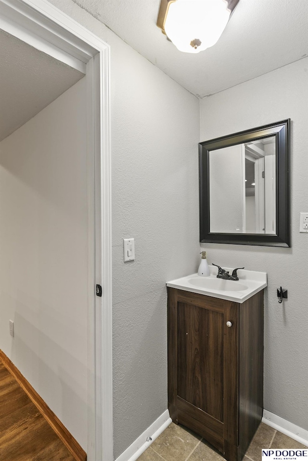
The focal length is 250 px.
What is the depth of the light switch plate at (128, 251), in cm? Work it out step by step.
Edges: (128, 238), (129, 261)
True span: about 12.9 cm
Span in the image = sqrt((129 - 128)^2 + (261 - 238)^2) = 23 px
Distance from the camera = focal length * true span / span in the image = 250 * 12.9 / 23 = 140.2 cm
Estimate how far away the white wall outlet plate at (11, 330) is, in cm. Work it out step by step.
Edges: (11, 320), (11, 336)
True span: about 13.8 cm
Span in the image = 336 - 320 = 16 px
Distance from the camera = focal length * true span / span in the image = 250 * 13.8 / 16 = 215.6 cm
